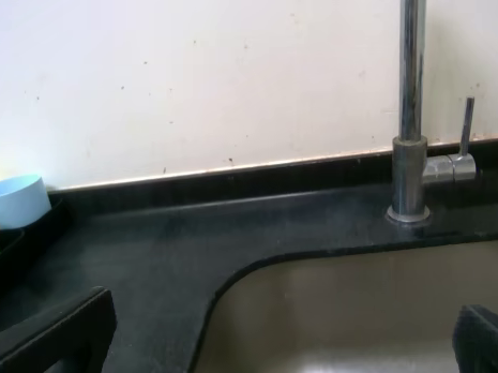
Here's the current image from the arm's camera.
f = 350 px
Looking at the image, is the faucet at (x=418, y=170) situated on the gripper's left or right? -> Right, as far as I can tell.
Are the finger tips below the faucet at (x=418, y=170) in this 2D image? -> Yes.
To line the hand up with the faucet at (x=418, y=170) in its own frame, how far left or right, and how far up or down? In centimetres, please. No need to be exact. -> Go 15 centimetres to the right and 9 centimetres down.
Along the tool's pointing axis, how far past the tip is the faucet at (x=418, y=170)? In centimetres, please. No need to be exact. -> 29 centimetres or so.
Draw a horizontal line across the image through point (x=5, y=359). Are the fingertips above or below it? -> In the image, the fingertips are above point (x=5, y=359).
